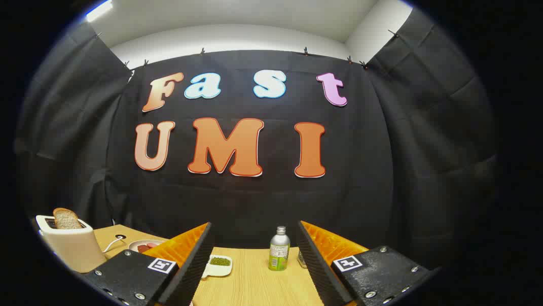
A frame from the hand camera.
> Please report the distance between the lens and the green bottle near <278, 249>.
About 16.8 inches.
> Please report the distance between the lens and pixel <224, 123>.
About 33.8 inches.
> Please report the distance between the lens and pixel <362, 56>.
About 42.8 inches.
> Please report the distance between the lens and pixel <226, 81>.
About 37.1 inches.
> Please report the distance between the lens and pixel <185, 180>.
About 30.5 inches.
